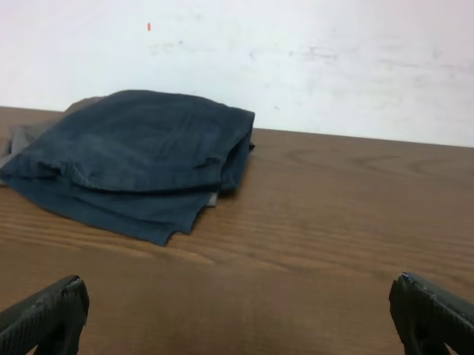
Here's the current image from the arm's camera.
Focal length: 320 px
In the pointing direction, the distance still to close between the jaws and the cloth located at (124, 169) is 25.7 centimeters.
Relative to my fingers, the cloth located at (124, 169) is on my left.
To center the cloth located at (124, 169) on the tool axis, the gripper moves 13.0 centimeters left and 7.8 centimeters down.
